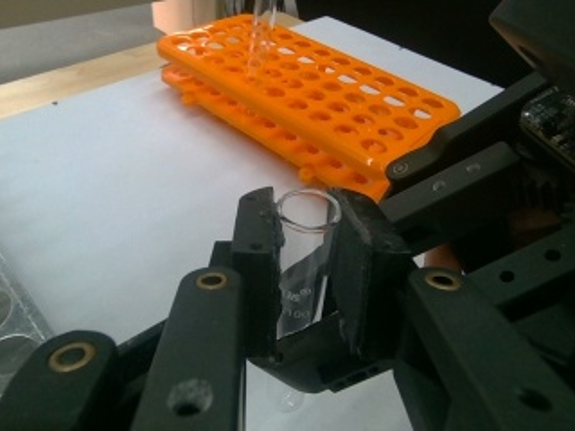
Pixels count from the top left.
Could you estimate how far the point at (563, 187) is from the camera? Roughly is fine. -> Approximately 4 in
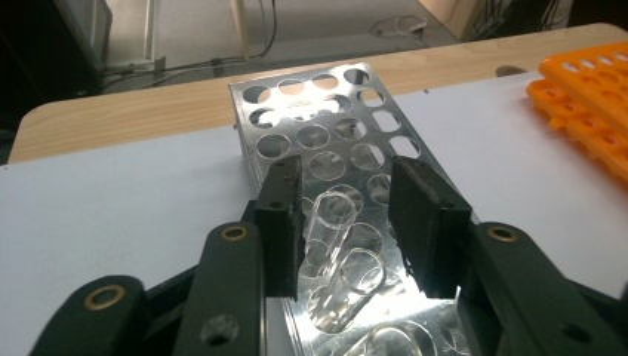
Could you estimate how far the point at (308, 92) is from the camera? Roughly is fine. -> Approximately 8 in
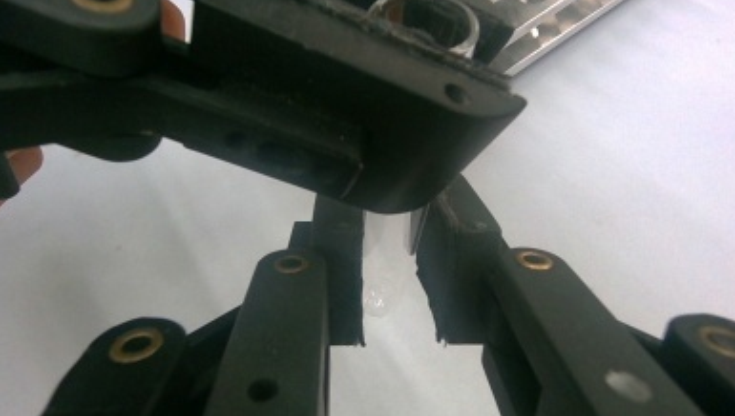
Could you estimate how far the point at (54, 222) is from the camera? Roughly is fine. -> Approximately 8 in
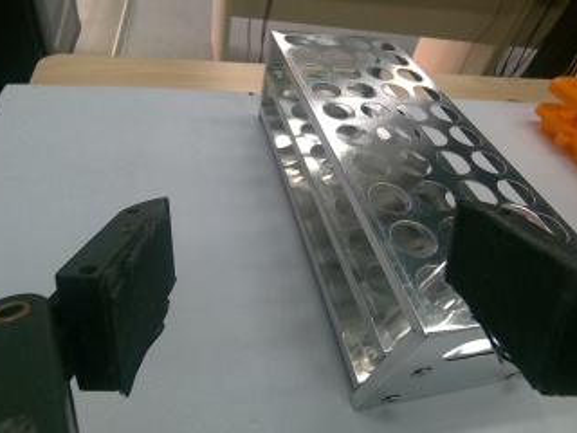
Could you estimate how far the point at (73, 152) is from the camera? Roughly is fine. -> Approximately 10 in
